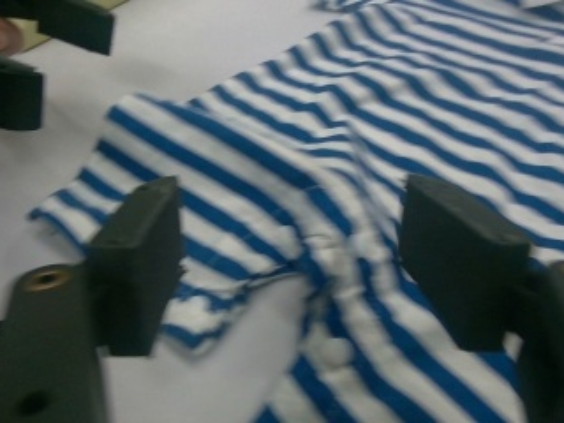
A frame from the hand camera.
Weighing pixel (360,333) against pixel (9,51) for camera distance, the nearer is pixel (360,333).
In this image, the depth of pixel (182,348) is roughly 0.142 meters.
Looking through the camera, pixel (508,189) is about 0.179 meters away.
Straight-line distance, pixel (360,333) to pixel (9,51): 0.223 meters.
